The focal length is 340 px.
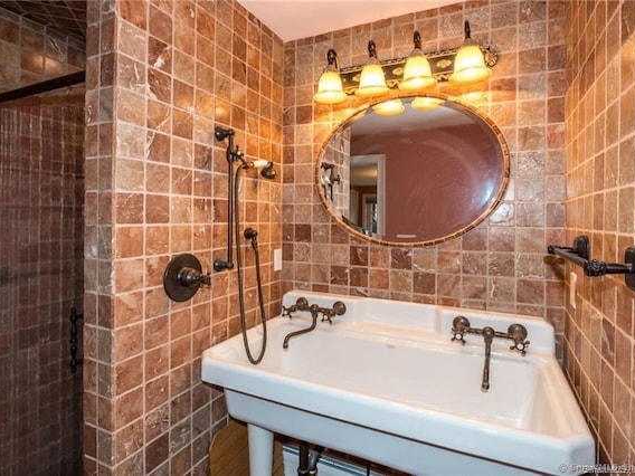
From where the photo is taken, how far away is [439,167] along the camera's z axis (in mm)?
1536

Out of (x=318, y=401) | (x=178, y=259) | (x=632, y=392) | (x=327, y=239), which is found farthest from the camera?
(x=327, y=239)

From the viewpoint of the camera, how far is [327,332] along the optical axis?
1.62m

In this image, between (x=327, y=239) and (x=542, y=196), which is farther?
(x=327, y=239)

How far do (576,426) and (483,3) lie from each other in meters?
1.61

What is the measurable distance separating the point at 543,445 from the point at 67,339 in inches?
84.2

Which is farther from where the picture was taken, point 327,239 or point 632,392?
point 327,239

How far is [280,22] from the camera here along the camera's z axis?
169cm

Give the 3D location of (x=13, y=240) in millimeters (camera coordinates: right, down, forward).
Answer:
(-1473, 13, 1639)

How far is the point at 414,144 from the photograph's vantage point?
5.20 feet

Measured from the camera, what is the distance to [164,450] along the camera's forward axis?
1222 millimetres

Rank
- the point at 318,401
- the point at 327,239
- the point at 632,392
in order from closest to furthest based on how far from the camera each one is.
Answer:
the point at 632,392 → the point at 318,401 → the point at 327,239

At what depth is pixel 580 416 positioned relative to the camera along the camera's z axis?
2.84ft

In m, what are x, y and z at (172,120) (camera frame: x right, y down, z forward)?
(-0.53, -0.43, 1.22)

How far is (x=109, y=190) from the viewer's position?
1047 mm

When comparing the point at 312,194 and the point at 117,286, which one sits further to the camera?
the point at 312,194

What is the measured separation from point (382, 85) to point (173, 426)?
165 centimetres

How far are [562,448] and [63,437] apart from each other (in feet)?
7.36

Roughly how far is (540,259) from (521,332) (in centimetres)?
32

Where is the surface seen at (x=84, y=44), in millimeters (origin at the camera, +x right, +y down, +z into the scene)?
(-1369, -1140, 1982)

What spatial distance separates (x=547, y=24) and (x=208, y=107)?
1.42m

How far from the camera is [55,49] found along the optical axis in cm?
183

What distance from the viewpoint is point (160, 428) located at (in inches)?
47.5
